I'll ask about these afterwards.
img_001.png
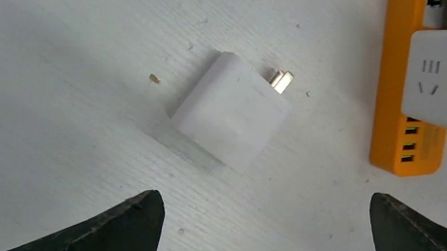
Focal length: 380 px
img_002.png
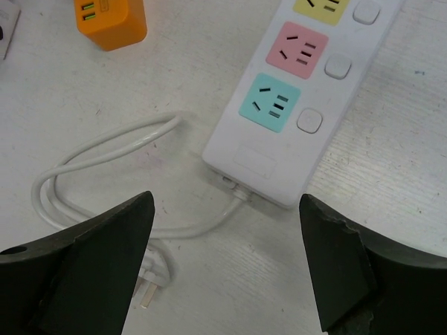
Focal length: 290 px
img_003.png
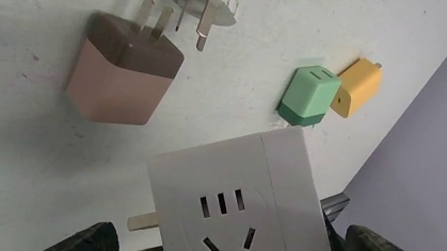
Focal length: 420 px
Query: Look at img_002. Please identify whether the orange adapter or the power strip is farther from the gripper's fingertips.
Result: the orange adapter
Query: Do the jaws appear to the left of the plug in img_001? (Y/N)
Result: N
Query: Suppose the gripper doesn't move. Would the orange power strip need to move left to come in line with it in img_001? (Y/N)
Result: Y
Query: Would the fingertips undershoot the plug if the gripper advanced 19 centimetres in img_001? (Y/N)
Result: N
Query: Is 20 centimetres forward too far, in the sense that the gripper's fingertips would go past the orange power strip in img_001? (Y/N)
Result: Y
